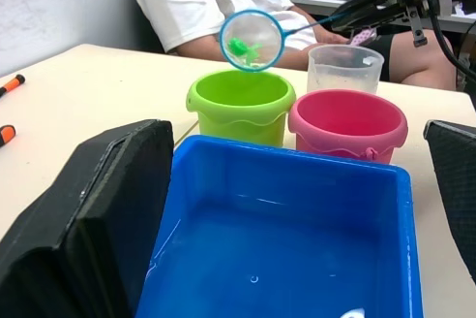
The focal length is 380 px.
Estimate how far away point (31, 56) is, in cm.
68.9
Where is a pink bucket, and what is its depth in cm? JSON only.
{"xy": [339, 123], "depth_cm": 40.9}
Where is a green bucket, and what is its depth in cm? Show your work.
Location: (249, 113)
Edge pixels: (188, 95), (287, 112)
Size in pixels = sqrt((287 - 188)**2 + (112 - 95)**2) = 100 px
True size ~ 10.2 cm
Distance from the camera = focal length * true size / size in pixels = 380 * 10.2 / 100 = 38.8 cm
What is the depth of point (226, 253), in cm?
30.4
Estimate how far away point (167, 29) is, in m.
0.832
